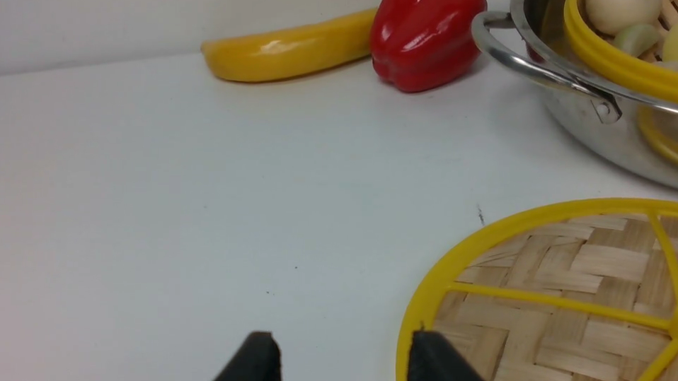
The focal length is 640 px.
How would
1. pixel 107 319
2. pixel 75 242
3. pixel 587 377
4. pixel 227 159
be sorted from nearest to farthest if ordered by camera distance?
pixel 587 377, pixel 107 319, pixel 75 242, pixel 227 159

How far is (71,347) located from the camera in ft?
1.015

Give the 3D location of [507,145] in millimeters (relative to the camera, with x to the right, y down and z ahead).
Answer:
(110, -29, 420)

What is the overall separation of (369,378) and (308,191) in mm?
145

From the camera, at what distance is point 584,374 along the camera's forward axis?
261mm

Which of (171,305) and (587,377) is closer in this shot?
(587,377)

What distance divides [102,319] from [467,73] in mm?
324

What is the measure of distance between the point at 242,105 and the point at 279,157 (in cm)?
8.0

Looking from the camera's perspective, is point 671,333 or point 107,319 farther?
point 107,319

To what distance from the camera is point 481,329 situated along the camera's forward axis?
11.15 inches

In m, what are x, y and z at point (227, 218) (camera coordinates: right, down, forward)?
(-0.067, 0.017, 0.382)

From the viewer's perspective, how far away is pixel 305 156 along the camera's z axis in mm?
429

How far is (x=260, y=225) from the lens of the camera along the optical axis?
374 millimetres

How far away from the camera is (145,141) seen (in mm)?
457

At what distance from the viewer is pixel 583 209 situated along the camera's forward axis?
0.345 meters

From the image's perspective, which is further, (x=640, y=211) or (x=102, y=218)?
(x=102, y=218)

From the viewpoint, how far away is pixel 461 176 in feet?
1.306

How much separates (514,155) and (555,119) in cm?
5.3

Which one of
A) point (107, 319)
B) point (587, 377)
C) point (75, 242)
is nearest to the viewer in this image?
point (587, 377)

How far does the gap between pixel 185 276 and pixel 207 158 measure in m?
0.114

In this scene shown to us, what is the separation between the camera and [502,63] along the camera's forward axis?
356mm

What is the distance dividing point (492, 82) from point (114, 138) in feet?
0.928

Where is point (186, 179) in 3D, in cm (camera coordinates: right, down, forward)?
(-10.0, -0.7, 41.7)
